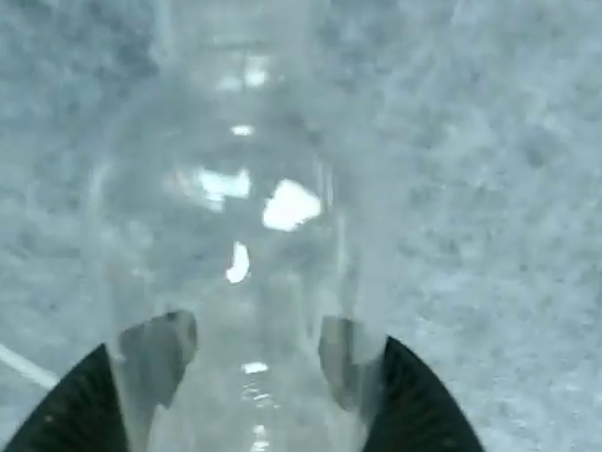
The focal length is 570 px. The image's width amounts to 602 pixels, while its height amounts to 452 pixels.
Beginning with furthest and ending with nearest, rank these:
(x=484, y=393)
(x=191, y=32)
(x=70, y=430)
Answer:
(x=484, y=393) > (x=191, y=32) > (x=70, y=430)

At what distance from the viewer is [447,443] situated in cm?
10.3

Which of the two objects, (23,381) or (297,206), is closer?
(297,206)

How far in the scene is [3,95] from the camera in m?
0.12

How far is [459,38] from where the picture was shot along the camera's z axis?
0.364ft

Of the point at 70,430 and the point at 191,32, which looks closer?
the point at 70,430

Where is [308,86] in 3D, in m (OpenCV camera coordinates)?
(0.002, -0.030, 0.125)

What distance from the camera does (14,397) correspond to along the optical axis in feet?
0.53

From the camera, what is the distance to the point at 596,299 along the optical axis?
0.14 metres

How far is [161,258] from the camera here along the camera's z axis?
143 millimetres

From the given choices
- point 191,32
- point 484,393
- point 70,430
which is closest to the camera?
point 70,430

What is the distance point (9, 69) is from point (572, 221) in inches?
4.87

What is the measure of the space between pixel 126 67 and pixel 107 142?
1.9 centimetres

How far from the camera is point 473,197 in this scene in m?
0.13

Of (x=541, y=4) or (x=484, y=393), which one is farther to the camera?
(x=484, y=393)

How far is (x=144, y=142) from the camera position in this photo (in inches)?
5.22

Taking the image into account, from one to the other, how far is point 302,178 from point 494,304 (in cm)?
5.4

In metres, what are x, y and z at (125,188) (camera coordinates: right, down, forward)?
(-0.043, -0.009, 0.138)

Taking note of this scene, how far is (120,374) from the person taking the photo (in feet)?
0.39

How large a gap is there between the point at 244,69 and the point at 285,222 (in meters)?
0.04

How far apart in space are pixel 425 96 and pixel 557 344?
7.1 cm

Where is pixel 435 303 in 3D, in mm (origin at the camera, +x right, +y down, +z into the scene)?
(32, 18, 139)

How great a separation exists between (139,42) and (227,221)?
0.150 feet
